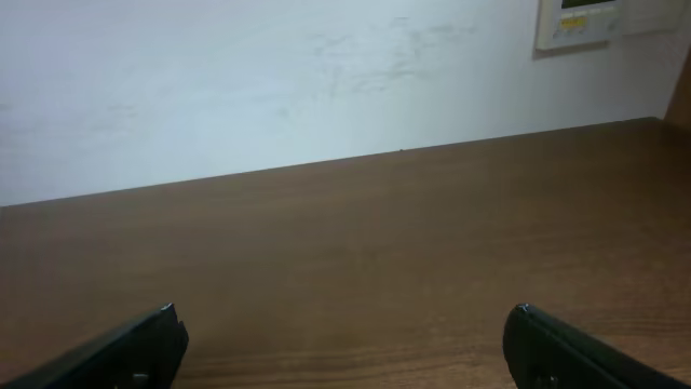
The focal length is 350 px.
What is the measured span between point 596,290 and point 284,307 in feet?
0.917

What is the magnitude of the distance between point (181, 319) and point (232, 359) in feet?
0.261

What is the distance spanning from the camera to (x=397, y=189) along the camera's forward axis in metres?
0.502

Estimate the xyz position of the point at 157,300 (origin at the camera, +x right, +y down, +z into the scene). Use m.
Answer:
(-0.192, 0.112, 0.361)

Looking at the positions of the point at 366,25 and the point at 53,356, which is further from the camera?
the point at 366,25

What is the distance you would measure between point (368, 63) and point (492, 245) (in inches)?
13.56

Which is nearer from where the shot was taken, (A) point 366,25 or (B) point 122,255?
(B) point 122,255

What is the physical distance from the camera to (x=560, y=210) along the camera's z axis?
412 millimetres

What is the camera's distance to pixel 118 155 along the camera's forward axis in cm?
61.7

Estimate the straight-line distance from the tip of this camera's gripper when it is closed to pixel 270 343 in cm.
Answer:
23.2

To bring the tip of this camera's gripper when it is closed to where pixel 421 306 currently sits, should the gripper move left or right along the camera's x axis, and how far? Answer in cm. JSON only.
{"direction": "right", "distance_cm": 7.1}

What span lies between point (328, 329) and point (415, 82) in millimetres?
425

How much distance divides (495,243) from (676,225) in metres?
0.189

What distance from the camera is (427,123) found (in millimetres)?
610

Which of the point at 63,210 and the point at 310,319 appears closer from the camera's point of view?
the point at 310,319

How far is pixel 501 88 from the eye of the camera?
58.4cm

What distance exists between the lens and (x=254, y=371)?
27.6cm

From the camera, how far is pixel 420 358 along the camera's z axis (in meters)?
0.269

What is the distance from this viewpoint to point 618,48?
0.559m

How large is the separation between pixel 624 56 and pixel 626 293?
1.514 feet

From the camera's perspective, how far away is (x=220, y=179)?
0.615m

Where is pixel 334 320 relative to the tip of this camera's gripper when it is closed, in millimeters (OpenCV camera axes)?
(-7, 78, 216)

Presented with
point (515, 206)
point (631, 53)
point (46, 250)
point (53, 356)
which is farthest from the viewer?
point (631, 53)

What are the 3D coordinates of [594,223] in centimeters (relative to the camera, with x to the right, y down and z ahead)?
(27.8, 3.3, 38.3)

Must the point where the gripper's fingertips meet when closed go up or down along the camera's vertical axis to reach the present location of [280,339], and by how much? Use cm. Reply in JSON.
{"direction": "down", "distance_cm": 9.1}

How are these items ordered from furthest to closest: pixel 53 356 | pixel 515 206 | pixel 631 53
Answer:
pixel 631 53 → pixel 515 206 → pixel 53 356

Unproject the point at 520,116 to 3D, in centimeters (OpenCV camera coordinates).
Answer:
(31.2, -13.5, 60.8)
